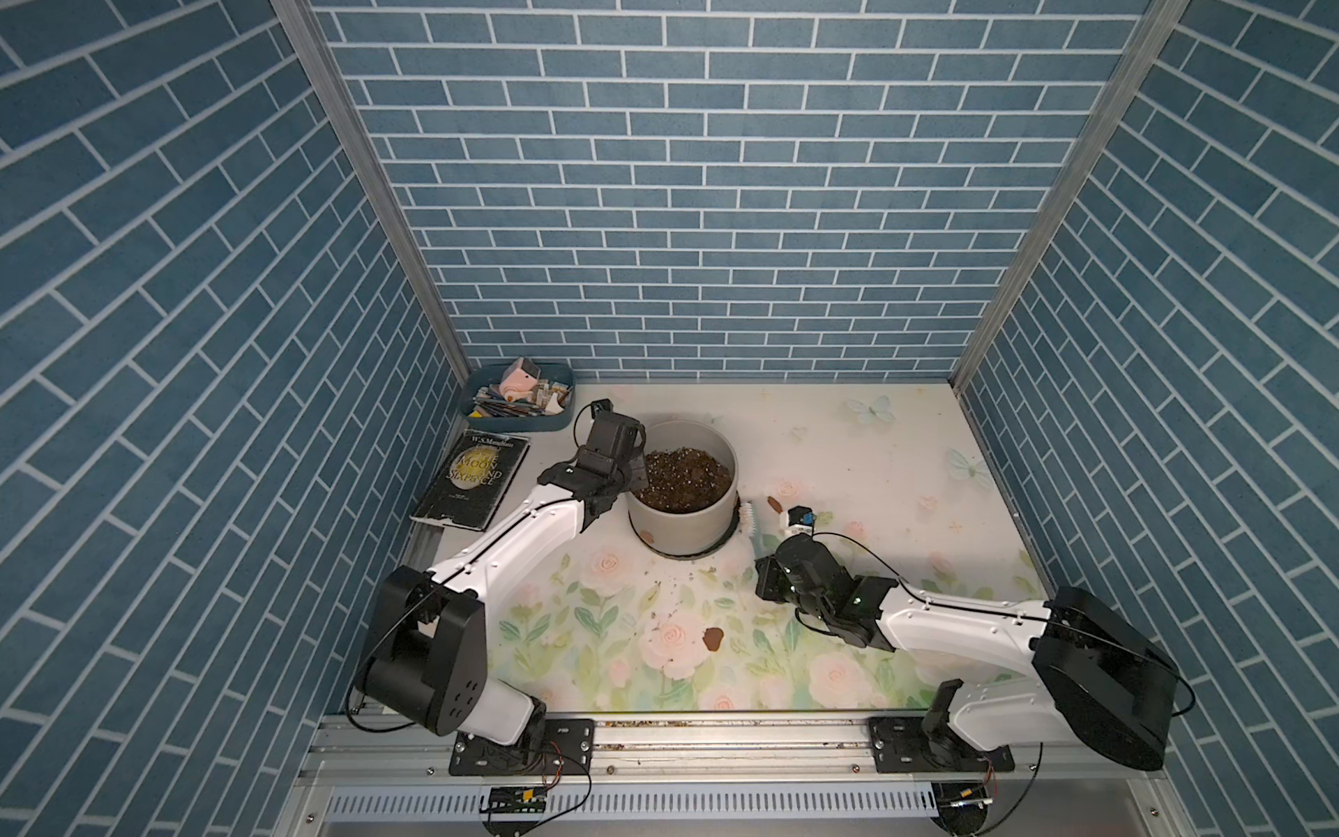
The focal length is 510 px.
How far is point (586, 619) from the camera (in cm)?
87.3
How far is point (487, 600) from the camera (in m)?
0.465
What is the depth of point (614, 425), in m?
0.665
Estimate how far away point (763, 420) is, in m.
1.165
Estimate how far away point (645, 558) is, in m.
0.946
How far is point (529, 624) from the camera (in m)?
0.871
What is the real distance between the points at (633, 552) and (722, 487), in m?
0.206
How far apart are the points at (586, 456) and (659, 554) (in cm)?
33.0
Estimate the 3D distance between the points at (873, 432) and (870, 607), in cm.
61.2
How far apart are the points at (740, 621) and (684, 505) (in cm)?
21.8
